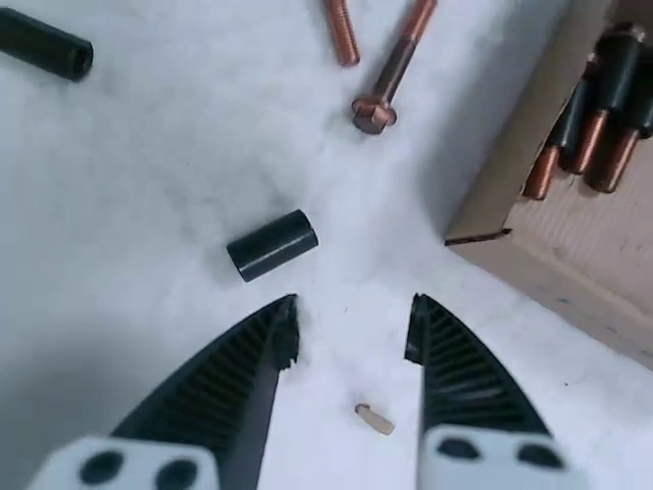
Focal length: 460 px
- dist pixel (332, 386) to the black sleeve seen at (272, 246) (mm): 65
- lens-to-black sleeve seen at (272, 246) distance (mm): 183
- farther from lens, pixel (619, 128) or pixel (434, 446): pixel (619, 128)
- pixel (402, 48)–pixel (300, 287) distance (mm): 114
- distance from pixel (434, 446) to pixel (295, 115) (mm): 160
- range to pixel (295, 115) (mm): 203
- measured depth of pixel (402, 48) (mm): 203
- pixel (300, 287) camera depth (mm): 197
